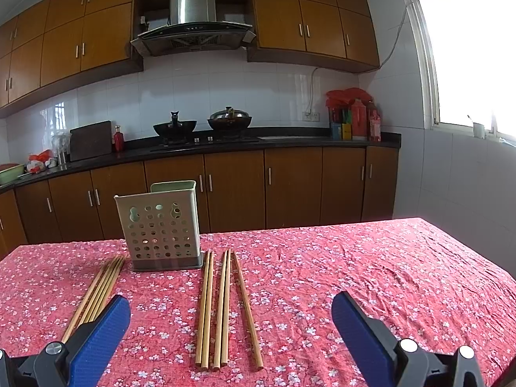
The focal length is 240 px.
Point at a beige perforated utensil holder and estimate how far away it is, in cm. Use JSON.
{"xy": [158, 221], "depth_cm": 37.9}
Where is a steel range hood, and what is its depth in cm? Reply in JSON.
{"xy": [193, 28], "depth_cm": 121.2}
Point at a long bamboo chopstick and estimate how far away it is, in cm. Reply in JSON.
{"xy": [224, 264], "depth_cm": 41.4}
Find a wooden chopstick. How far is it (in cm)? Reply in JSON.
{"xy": [241, 282], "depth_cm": 36.7}
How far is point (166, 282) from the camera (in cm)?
38.2
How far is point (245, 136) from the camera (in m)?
1.760
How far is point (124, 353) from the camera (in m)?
0.239
